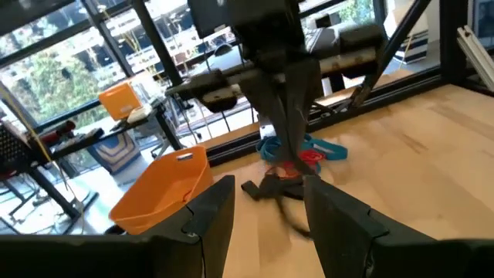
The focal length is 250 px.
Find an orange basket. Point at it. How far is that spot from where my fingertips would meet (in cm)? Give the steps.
Where the fingertips would meet: pixel (272, 185), depth: about 11.0 cm
Orange basket: pixel (175, 178), depth: about 59.4 cm
Forward = object depth - fingertip depth = 59.4 - 11.0 = 48.4 cm
Right of the fingertips: about -18.5 cm
Down from the fingertips: about 7.0 cm
Distance = sqrt(forward^2 + right^2 + down^2) = sqrt(48.4^2 + (-18.5)^2 + 7.0^2) = 52.3 cm
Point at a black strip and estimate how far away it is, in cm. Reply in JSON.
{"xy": [67, 33], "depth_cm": 295.1}
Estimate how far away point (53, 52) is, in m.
3.02
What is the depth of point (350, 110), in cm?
55.1
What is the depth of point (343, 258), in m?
0.07
